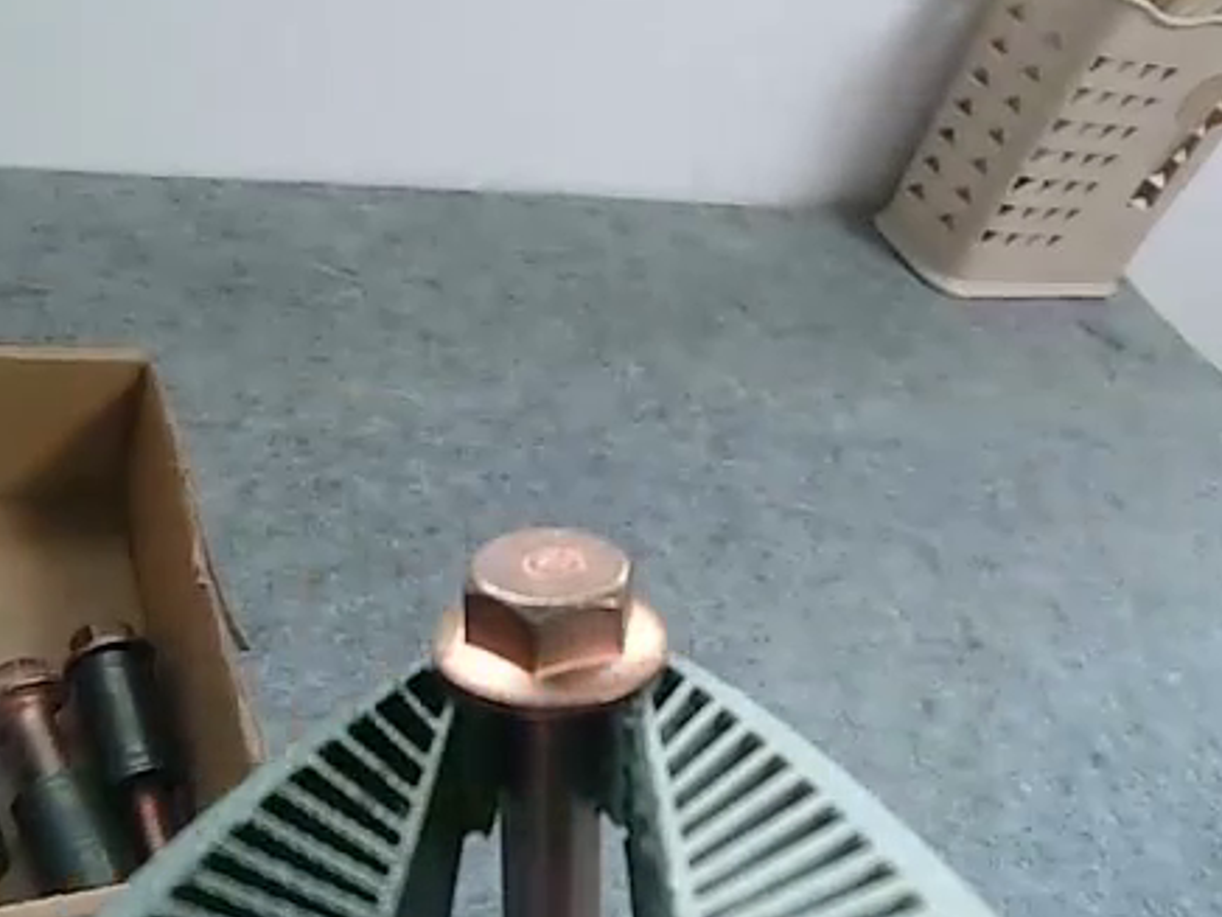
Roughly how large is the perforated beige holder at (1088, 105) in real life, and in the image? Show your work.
Physical size ≈ 15.9 cm
Opposite edges: (1001, 296), (1149, 7)
Size in the image = sqrt((1149 - 1001)^2 + (296 - 7)^2) = 325 px
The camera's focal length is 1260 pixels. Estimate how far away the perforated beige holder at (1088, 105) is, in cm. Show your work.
Depth = focal length * physical size / size in the image = 1260 * 15.9 / 325 = 61.6 cm
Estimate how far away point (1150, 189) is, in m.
0.684
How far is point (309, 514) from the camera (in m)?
0.382
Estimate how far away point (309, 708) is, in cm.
32.9
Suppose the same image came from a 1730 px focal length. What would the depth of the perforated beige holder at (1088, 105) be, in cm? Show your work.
Depth = focal length * physical size / size in the image = 1730 * 15.9 / 325 = 84.6 cm
